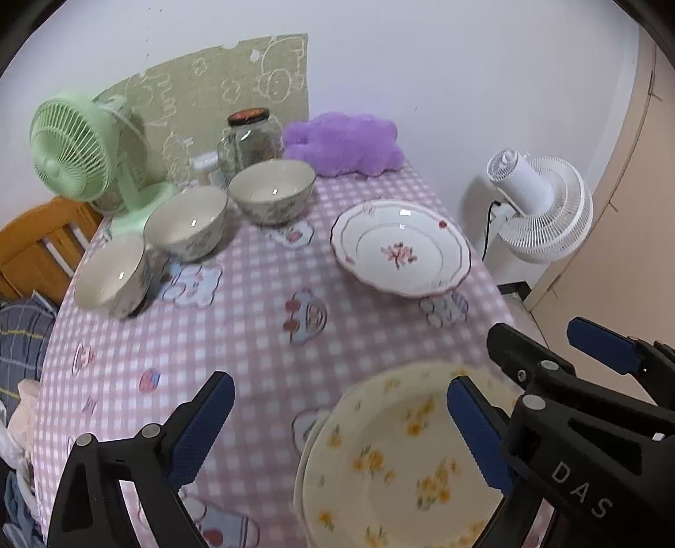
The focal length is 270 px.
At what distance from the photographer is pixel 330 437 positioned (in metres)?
0.173

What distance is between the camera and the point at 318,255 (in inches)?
14.01

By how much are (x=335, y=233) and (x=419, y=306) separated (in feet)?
0.441

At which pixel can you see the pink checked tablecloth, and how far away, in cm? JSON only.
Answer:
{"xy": [248, 326], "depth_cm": 28.6}

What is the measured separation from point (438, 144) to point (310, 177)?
38.8cm

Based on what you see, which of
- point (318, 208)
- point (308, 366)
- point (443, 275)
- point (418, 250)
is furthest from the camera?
point (318, 208)

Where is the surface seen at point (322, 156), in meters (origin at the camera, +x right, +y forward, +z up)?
(-0.026, 0.459, 0.213)

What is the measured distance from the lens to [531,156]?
0.608 m

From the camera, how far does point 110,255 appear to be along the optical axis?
285mm

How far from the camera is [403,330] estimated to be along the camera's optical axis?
283mm

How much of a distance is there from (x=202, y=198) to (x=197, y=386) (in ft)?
0.862

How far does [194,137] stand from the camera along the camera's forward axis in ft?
1.499

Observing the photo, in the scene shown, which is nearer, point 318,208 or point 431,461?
point 431,461

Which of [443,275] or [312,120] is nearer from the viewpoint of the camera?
[443,275]

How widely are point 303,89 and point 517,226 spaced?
1.842 feet

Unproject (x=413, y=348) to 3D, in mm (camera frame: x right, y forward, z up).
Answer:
(79, 268, -77)

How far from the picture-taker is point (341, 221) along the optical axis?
35.2cm

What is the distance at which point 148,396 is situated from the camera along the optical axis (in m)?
0.223
